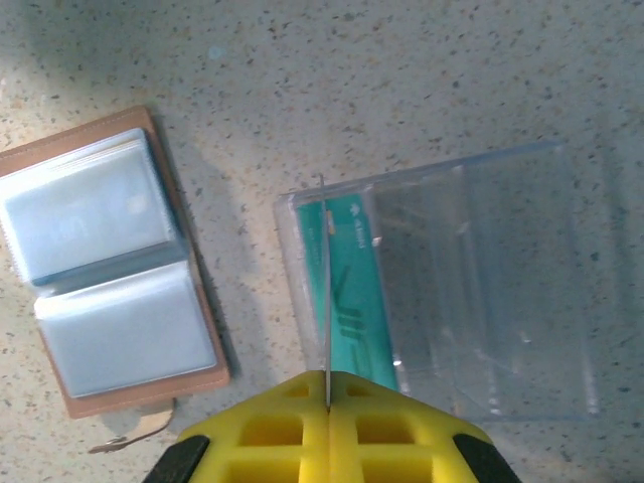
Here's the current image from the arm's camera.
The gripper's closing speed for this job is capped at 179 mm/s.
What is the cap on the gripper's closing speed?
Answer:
The gripper's closing speed is capped at 179 mm/s.
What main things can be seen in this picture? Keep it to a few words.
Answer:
Card holder, clear plastic case, teal item, yellow gripper
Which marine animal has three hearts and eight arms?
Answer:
An octopus
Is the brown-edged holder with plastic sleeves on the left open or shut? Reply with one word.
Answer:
Open
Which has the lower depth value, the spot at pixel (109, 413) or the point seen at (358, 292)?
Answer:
The nearer one is the point seen at (358, 292).
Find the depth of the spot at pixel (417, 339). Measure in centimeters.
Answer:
The spot at pixel (417, 339) sits about 20.9 centimeters away.
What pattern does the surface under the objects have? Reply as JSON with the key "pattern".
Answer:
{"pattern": "speckled"}
